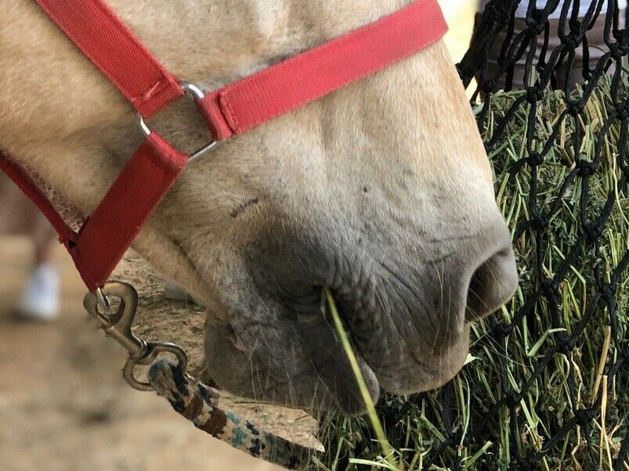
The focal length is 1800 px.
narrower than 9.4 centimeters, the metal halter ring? Yes.
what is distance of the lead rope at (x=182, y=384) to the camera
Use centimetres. 123 centimeters, roughly.
